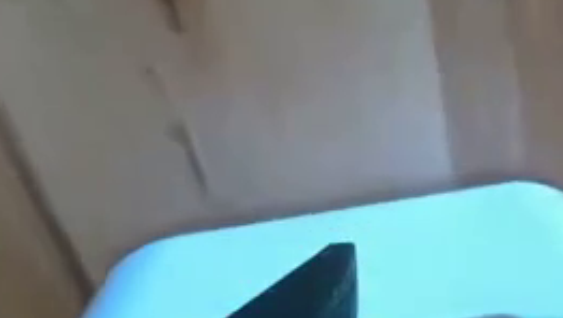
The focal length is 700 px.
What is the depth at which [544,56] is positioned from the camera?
15.2 centimetres

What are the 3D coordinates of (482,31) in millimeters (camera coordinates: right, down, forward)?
(44, -28, 149)

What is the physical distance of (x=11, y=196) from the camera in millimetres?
167

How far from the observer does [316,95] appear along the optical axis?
0.156 meters

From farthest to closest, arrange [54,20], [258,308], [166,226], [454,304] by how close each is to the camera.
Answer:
[166,226] > [54,20] > [454,304] > [258,308]

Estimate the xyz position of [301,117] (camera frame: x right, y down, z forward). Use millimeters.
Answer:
(5, -9, 158)

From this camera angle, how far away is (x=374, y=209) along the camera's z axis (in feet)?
0.530

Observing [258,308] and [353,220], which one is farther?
[353,220]

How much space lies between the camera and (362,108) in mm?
157

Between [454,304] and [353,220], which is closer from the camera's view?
[454,304]

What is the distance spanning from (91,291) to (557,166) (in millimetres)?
116

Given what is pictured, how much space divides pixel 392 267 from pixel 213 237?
45mm

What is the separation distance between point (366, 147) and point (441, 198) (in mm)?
21

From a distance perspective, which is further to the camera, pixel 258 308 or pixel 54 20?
pixel 54 20

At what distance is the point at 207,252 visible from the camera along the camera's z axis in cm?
15.8

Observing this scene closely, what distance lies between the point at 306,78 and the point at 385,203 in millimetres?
36

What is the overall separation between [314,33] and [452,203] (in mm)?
50

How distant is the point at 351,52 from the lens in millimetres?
152

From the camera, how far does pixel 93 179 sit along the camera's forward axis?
16.5 cm

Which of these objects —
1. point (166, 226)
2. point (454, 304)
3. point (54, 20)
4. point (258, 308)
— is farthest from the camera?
point (166, 226)

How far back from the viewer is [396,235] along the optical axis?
0.149m

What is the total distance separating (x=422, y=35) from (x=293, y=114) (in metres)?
0.033

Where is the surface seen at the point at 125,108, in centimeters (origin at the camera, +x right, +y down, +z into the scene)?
(-3.2, -1.1, 15.7)
